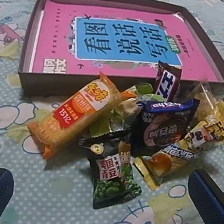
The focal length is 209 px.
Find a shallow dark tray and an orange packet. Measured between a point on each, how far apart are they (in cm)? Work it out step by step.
Shallow dark tray: pixel (36, 38), depth ≈ 29.5 cm
Orange packet: pixel (73, 112), depth ≈ 19.3 cm
Difference in the image plane ≈ 13.5 cm
Depth difference = 29.5 - 19.3 = 10.2 cm
Total distance = √(difference in the image plane² + depth difference²) = √(13.5² + 10.2²) = 16.9 cm
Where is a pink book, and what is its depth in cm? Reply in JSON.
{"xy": [120, 44], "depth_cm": 31.6}
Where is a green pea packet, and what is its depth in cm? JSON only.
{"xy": [114, 177], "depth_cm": 18.0}
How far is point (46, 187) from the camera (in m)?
0.19
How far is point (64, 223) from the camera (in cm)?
17.4
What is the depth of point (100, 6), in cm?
37.7
